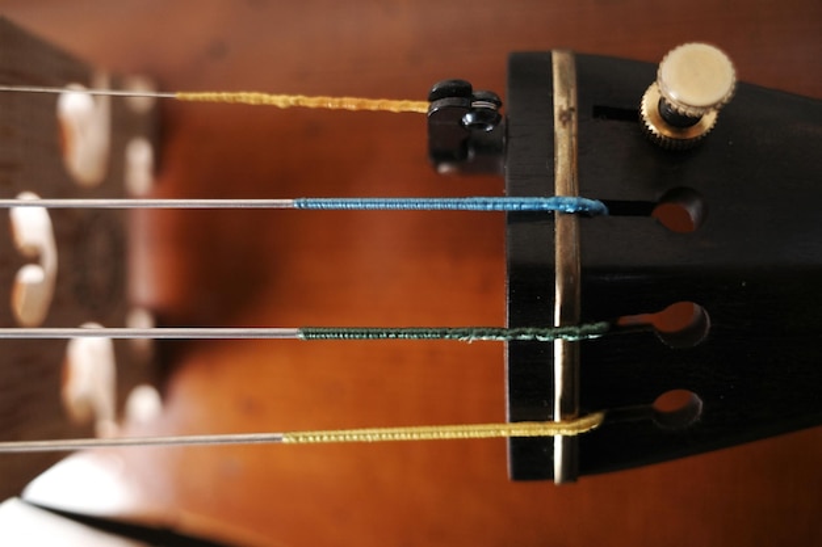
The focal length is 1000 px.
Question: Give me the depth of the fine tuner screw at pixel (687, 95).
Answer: Looks like 9 cm.

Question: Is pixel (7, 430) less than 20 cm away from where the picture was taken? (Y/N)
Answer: Y

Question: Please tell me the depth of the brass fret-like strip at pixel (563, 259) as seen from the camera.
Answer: 9 cm or so.

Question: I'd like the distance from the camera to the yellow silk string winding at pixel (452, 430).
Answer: Close to 10 cm.

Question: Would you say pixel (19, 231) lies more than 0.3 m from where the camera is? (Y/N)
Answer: N

